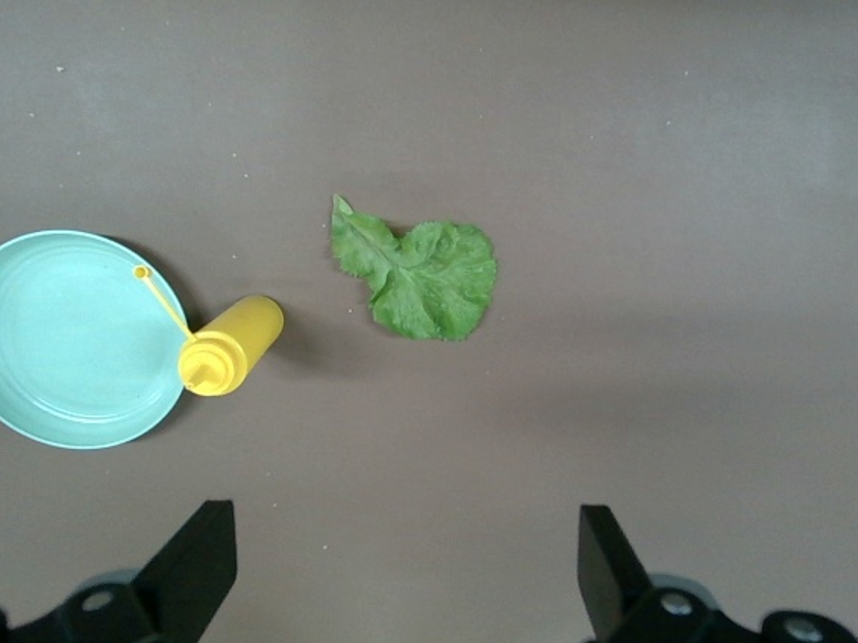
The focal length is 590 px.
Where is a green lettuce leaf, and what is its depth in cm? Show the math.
Location: (417, 278)
Edges: (334, 257), (492, 293)
Size in pixels = √((492 − 334)² + (293 − 257)²) = 162 px
Physical size ≈ 14.9 cm
Distance from the camera = focal length × physical size / size in pixels = 590 × 14.9 / 162 = 54.3 cm
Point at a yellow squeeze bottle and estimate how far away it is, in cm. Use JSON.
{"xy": [234, 343], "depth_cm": 40.6}
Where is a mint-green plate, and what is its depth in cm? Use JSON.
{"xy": [53, 340], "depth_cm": 52.8}
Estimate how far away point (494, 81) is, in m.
0.52
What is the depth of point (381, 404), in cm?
56.8
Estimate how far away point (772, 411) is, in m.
0.60
